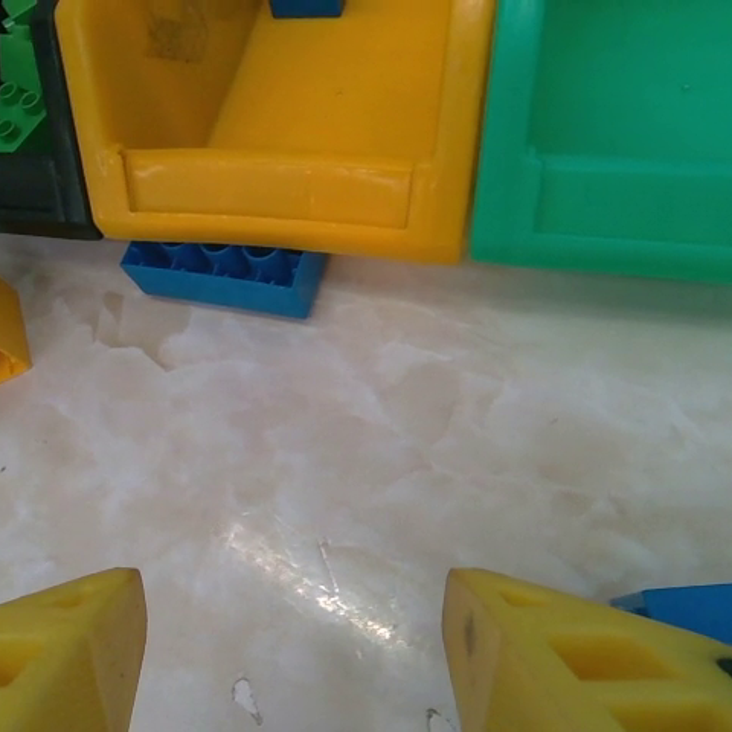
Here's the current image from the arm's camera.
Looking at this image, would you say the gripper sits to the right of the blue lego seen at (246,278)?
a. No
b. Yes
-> b. Yes
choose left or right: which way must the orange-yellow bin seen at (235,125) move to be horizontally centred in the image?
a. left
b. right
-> b. right
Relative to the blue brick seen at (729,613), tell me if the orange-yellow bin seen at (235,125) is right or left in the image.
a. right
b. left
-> b. left
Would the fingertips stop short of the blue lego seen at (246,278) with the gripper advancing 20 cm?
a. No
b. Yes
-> a. No
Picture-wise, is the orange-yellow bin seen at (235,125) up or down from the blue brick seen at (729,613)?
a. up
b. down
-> a. up
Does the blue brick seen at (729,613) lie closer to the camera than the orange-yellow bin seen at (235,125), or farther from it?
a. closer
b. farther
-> a. closer
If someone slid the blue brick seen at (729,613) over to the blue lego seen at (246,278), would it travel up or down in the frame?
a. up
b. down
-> a. up
